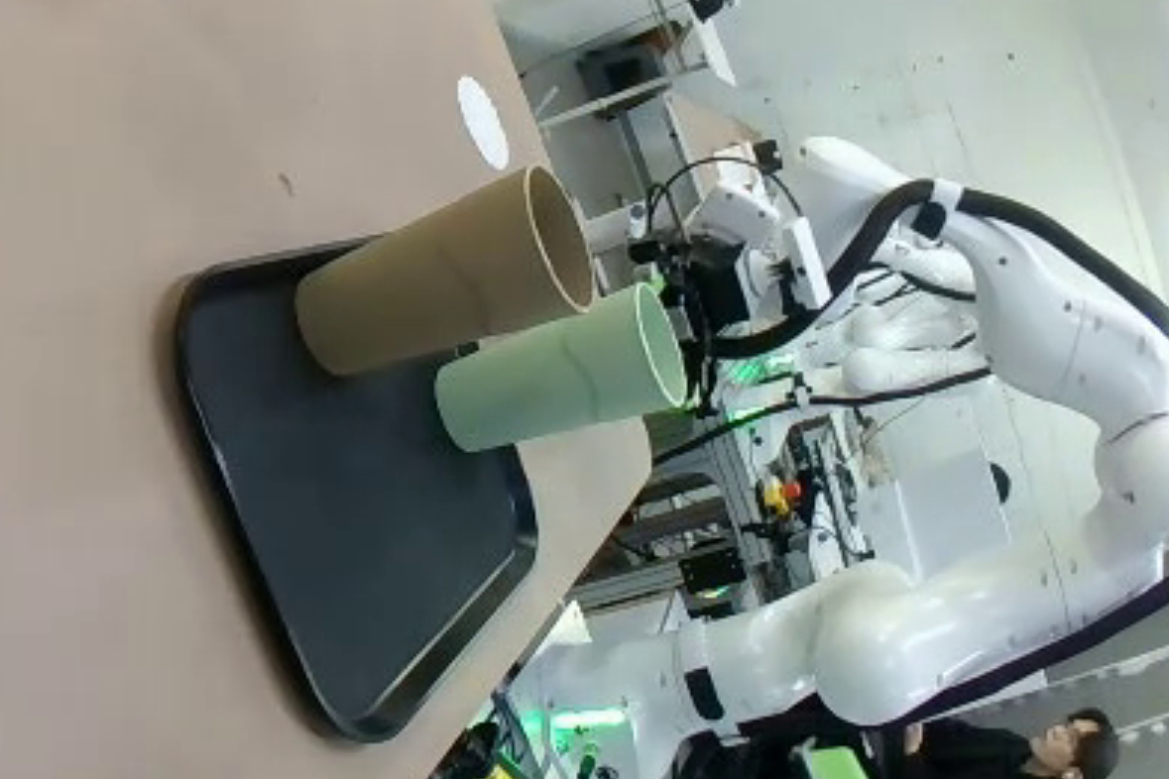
1. Give the 3D distance separating the black tray at pixel (391,539) and the tan cup at pixel (489,266). Measure in metres. Round it. Digits only.
0.19
2. Can you estimate how long the tan cup at pixel (489,266) is, in metres? Round it. Digits only.
0.17
3. What width must the gripper clear to close on the tan cup at pixel (489,266), in metres? Round it. Digits only.
0.07
4. closer to camera: the black tray or the tan cup at pixel (489,266)?
tan cup
